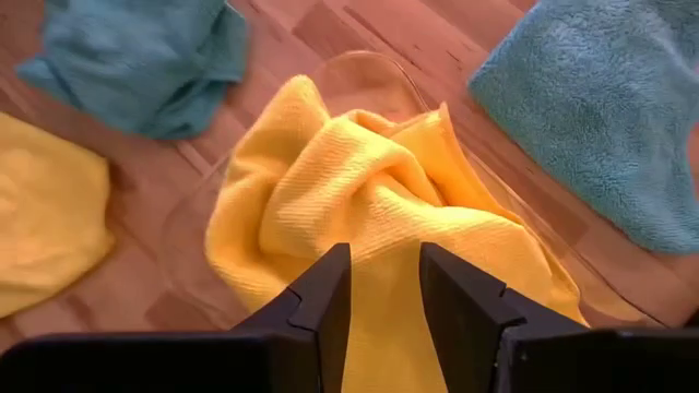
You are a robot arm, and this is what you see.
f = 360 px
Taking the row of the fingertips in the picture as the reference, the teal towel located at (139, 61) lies above it.
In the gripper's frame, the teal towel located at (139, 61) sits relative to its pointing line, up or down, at 5.9 cm up.
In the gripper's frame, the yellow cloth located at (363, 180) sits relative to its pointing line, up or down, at 0.7 cm up.
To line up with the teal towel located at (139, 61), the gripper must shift left.
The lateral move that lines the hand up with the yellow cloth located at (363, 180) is 0.7 cm to the left.
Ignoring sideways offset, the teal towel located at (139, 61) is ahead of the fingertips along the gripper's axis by 19.1 cm.
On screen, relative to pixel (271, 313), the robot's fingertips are higher.
